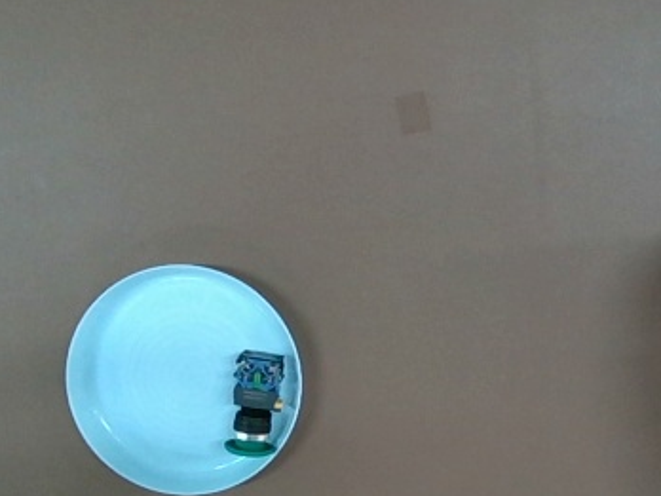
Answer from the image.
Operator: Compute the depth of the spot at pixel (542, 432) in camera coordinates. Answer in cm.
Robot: 57.9
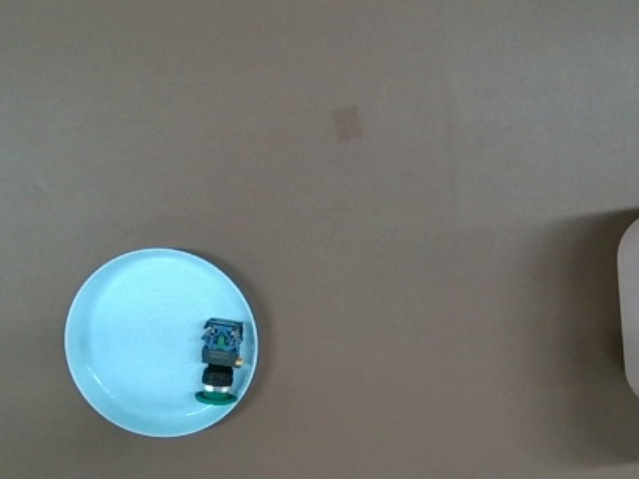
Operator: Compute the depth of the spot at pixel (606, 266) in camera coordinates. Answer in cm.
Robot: 58.3
